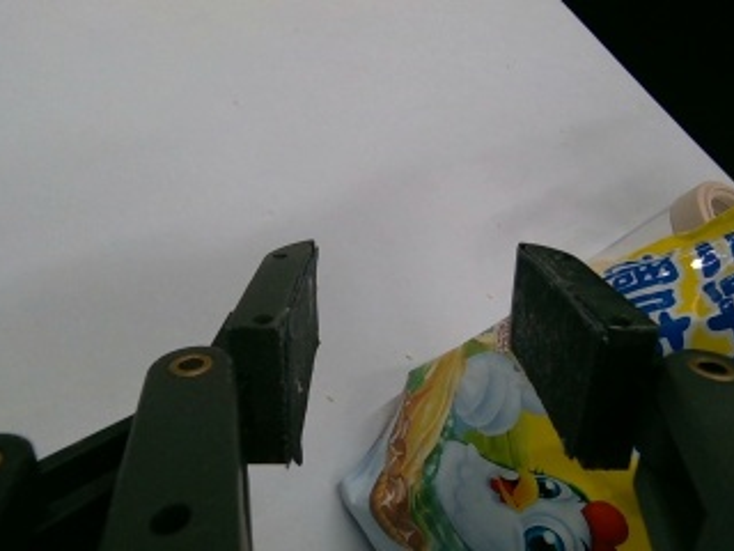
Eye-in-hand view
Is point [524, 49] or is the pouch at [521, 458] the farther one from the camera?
Looks like point [524, 49].

